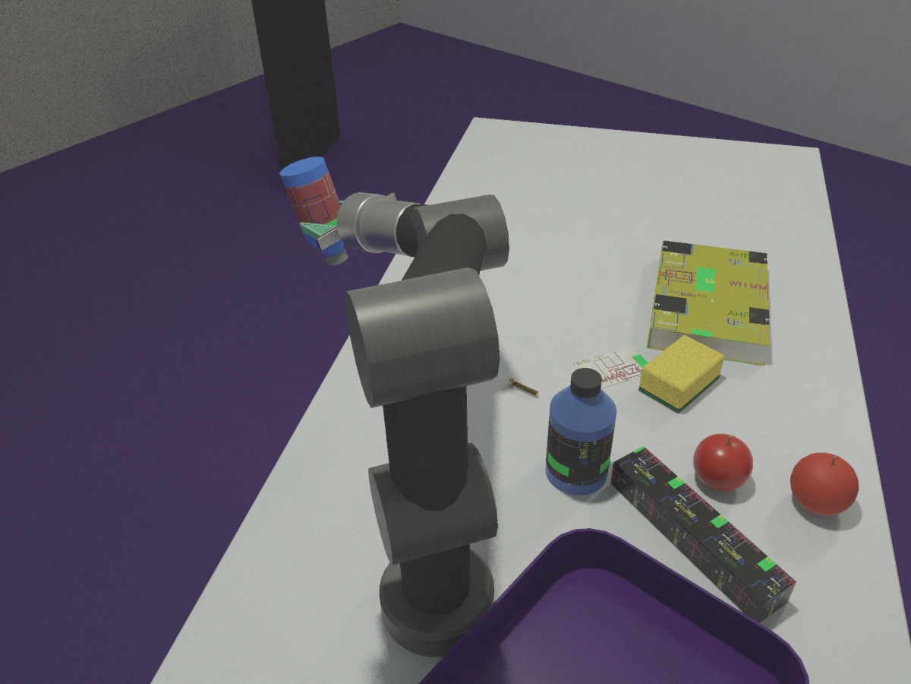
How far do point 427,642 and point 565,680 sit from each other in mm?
121

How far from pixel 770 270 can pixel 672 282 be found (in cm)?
17.7

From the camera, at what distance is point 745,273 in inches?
43.23

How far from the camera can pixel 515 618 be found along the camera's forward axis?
2.420ft

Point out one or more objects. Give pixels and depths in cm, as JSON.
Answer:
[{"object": "sponge", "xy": [681, 373], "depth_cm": 93.9}, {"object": "bottle", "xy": [580, 435], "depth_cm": 79.4}]

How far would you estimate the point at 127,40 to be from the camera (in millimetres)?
3683

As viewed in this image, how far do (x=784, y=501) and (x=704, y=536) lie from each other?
131 millimetres

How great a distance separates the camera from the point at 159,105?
3933mm

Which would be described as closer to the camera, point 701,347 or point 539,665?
point 539,665

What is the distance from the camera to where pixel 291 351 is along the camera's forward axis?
2526 millimetres

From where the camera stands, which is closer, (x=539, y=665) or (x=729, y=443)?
(x=539, y=665)

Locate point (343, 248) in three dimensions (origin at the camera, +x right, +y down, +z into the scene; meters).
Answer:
(-0.150, -0.125, 1.083)

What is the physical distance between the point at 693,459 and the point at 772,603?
0.562 ft

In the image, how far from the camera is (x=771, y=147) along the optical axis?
1.457 meters

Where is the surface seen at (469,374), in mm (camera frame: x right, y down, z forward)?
(9, 21, 533)

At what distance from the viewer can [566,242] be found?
1.230 metres

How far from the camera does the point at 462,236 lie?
74.2 centimetres

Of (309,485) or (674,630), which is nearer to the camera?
(674,630)
